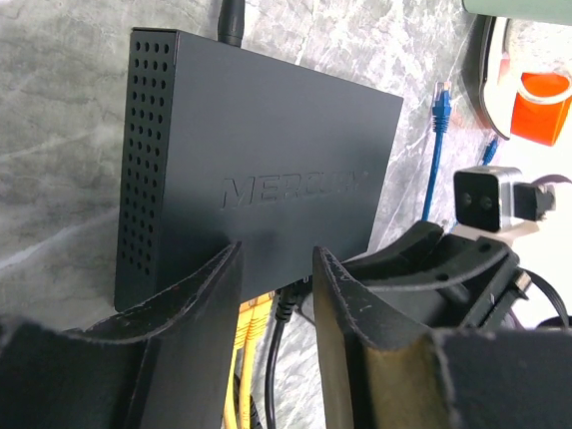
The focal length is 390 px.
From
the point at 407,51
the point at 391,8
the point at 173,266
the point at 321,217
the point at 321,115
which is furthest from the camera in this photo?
the point at 407,51

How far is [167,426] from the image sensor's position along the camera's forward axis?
0.070m

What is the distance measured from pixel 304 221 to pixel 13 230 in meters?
0.113

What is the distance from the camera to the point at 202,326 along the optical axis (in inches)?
3.44

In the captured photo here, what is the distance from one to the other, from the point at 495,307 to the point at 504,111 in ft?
1.197

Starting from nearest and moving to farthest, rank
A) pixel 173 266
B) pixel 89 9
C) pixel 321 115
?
1. pixel 89 9
2. pixel 173 266
3. pixel 321 115

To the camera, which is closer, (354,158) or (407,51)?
(354,158)

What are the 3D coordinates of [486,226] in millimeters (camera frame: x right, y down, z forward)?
(137, 8, 263)

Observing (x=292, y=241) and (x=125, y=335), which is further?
(x=292, y=241)

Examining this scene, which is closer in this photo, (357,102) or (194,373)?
(194,373)

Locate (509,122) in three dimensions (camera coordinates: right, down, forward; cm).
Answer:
(29.7, -12.2, 50.8)

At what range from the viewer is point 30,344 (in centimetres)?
3.6

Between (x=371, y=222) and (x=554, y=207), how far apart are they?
11.7cm

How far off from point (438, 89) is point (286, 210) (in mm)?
240

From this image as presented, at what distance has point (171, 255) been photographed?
129mm

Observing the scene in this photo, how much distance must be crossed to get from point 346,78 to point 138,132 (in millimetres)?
138

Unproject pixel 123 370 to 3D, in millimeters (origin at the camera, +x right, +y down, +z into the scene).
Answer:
(-20, 19, 49)

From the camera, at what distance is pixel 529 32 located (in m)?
0.393

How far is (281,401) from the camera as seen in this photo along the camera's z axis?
280 millimetres

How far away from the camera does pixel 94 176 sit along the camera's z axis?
0.126 metres

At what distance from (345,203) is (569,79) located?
35.3 centimetres

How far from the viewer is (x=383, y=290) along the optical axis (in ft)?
0.688

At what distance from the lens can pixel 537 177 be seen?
26.05 inches
